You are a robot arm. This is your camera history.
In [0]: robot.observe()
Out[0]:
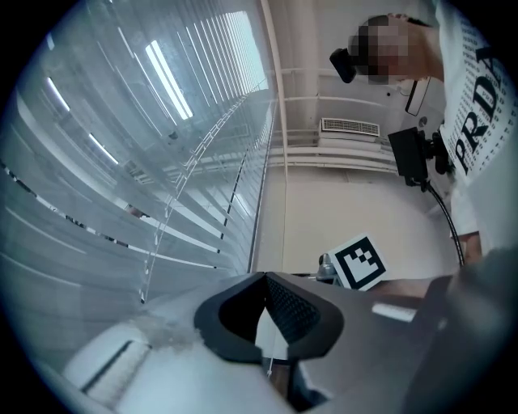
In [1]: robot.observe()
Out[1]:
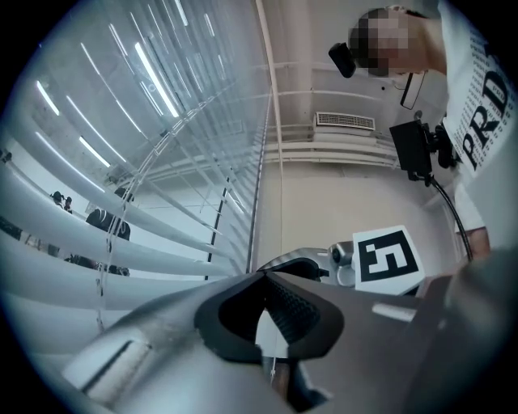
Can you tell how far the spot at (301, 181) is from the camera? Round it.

Approximately 2.1 m

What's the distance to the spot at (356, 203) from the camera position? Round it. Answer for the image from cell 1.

Approximately 1.8 m

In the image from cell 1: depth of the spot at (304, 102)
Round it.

Approximately 1.6 m

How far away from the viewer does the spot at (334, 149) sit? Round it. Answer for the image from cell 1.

Approximately 1.8 m

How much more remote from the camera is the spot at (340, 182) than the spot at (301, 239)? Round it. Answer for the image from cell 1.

Approximately 0.4 m

